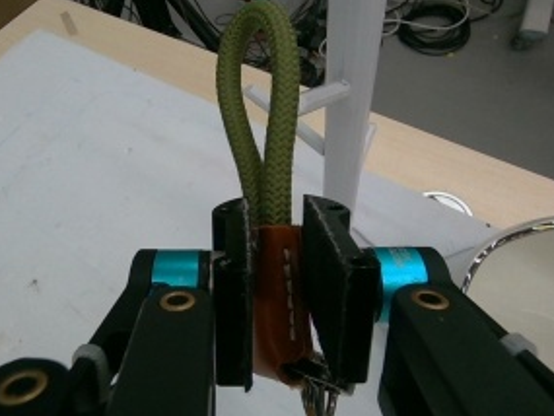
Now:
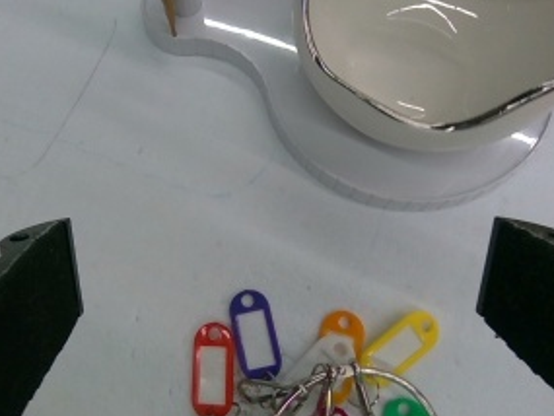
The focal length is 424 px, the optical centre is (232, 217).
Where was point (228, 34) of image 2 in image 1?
hidden
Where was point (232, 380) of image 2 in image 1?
out of view
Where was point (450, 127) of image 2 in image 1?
out of view
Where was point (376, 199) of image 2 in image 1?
out of view
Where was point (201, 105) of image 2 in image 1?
hidden
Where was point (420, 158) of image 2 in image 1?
out of view
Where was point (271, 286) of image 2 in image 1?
out of view
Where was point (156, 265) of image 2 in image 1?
out of view
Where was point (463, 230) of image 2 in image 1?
out of view
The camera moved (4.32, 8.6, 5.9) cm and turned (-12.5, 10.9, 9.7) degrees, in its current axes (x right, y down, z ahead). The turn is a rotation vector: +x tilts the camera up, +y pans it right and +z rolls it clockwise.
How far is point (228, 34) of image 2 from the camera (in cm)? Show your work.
Same point in image 1: hidden, so can't triangulate
Estimated depth ≈ 26.3 cm
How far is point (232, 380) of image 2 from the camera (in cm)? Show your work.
Same point in image 1: out of view, so can't triangulate
Estimated depth ≈ 21.6 cm
